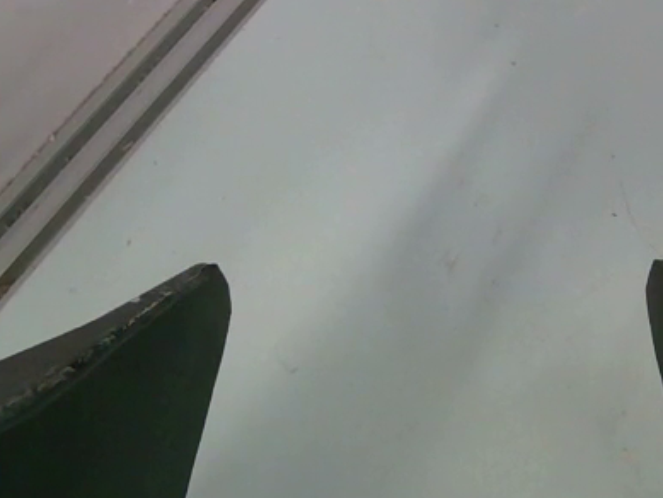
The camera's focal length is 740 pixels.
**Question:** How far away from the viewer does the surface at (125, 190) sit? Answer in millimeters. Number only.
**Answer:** 390

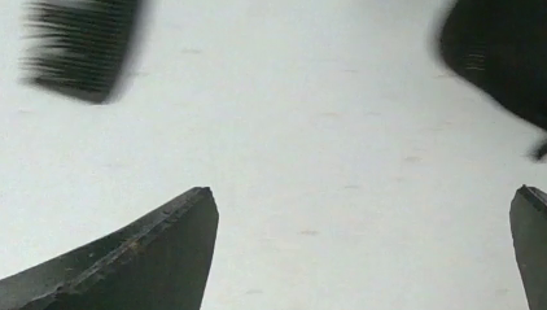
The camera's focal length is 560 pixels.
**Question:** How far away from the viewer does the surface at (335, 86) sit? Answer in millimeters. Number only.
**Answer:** 226

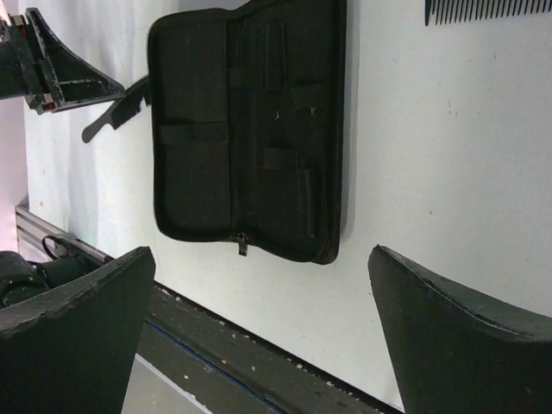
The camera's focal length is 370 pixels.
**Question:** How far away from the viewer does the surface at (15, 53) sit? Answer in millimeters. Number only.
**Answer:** 357

